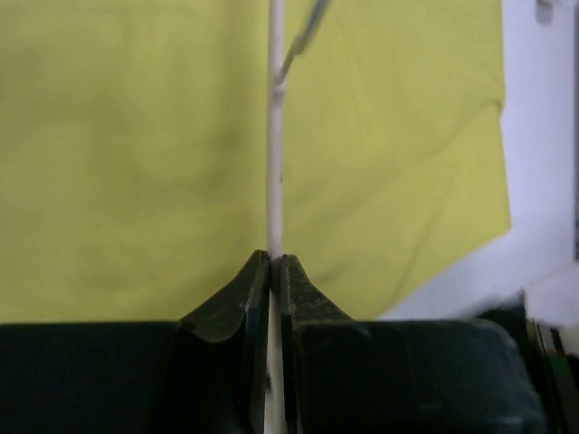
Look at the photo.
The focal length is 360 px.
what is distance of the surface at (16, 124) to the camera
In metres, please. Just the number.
0.191
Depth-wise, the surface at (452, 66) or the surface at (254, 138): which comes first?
surface at (254, 138)
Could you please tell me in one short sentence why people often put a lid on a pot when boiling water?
A lid traps heat, so the water boils sooner.
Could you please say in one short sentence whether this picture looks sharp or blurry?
The picture looks blurry overall.
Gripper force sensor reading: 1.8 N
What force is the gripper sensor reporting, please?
It reports 1.8 N.
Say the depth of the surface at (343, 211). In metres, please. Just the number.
0.277
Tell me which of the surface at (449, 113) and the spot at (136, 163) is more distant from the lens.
surface at (449, 113)
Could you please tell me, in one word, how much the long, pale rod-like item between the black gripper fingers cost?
Unknown
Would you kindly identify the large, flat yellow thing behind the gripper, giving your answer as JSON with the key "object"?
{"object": "piece of fabric"}
